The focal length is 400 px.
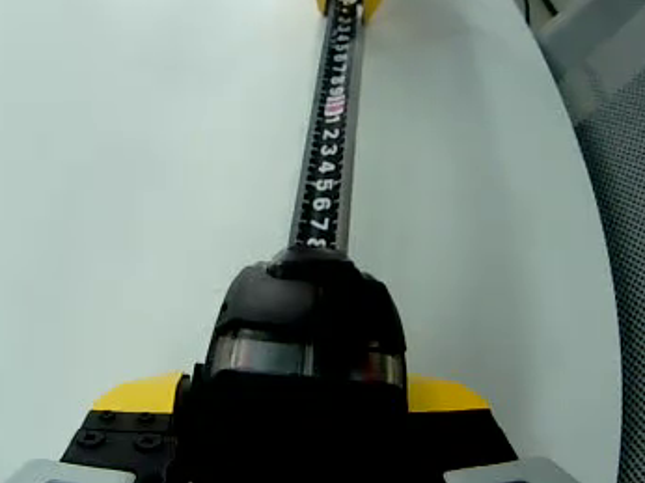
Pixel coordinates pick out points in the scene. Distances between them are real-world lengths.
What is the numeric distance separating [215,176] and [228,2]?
0.158m

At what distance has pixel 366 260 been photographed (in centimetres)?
17.7

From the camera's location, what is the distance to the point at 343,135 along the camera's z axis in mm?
199

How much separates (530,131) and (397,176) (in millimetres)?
108

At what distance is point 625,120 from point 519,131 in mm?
109

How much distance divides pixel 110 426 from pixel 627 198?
0.306 m

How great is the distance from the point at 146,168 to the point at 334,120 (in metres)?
0.102

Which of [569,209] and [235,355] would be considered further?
[569,209]

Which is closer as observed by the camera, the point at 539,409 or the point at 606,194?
the point at 539,409

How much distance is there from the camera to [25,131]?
0.597ft

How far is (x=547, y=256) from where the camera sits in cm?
18.8

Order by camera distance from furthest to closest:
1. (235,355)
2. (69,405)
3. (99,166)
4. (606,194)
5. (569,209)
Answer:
(606,194), (569,209), (99,166), (69,405), (235,355)

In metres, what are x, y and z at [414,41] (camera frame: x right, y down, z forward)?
(0.067, -0.140, 0.250)

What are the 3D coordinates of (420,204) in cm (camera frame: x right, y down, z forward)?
(4.9, -1.8, 19.2)

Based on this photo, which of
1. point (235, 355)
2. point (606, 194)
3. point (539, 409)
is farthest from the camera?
point (606, 194)

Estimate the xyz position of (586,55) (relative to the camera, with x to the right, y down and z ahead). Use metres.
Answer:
(0.243, -0.158, 0.270)

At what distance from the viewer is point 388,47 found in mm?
243

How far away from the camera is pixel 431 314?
0.169m

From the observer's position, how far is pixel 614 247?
8.59 inches

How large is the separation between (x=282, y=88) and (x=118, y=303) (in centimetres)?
14.6

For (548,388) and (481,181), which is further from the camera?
(481,181)

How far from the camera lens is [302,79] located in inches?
8.65

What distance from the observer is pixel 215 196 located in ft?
0.592
